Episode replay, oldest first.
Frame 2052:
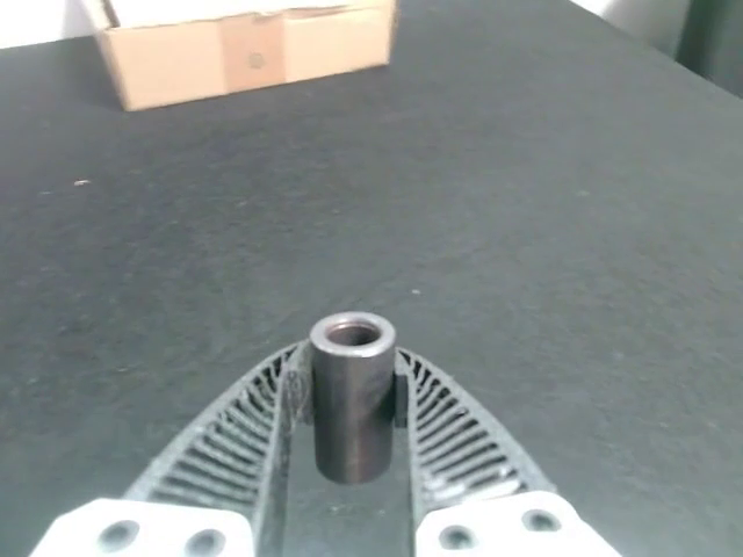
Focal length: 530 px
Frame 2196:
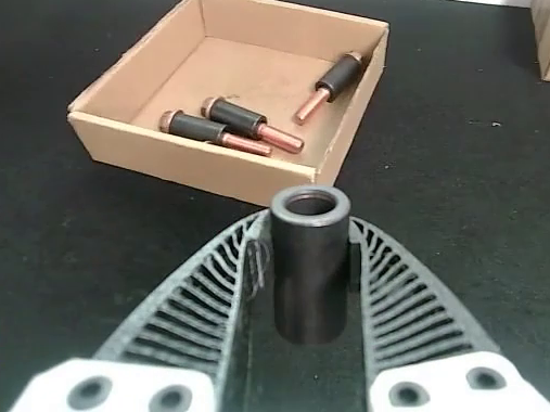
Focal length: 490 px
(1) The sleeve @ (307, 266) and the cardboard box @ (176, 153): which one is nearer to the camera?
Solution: The sleeve.
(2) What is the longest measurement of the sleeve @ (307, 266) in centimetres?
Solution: 4.0 cm.
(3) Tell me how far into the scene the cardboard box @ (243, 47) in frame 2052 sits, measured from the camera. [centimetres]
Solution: 33.0 cm.
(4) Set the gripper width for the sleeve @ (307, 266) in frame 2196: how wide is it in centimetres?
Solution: 1.8 cm.
